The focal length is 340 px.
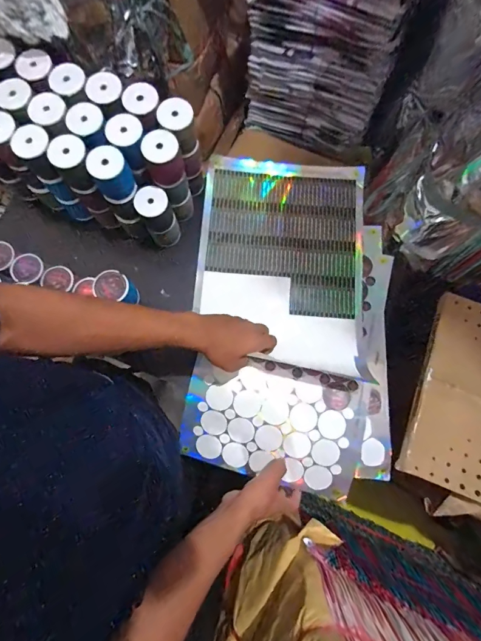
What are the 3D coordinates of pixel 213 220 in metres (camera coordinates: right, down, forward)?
(-0.055, -0.203, 0.688)

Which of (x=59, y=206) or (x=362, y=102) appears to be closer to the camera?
(x=59, y=206)

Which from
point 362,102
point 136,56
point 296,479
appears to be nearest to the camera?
point 296,479

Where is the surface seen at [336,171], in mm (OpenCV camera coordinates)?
(202, -314, 711)

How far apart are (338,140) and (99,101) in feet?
2.515

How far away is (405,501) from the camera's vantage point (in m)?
1.287

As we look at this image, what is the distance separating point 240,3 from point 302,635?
1.508 m

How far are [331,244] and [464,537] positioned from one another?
1138 mm

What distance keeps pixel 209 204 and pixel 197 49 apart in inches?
24.43

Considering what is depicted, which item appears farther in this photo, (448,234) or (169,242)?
(169,242)

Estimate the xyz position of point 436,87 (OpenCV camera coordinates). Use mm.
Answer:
(440, -523, 758)

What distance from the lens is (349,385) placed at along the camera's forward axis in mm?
629

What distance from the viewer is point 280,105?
3.368ft

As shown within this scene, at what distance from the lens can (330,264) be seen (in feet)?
2.227

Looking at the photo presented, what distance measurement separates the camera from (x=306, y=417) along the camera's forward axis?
2.009ft

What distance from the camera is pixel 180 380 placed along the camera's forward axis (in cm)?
63.7

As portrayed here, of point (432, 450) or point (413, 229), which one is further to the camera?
point (413, 229)

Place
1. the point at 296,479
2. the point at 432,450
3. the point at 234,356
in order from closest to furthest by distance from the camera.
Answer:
the point at 234,356
the point at 432,450
the point at 296,479

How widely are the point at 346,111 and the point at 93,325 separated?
0.963 m

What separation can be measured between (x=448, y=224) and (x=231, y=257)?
0.386 m

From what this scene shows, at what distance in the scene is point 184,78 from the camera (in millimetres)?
994

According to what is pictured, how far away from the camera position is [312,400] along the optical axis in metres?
0.619

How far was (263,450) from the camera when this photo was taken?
61.9 cm
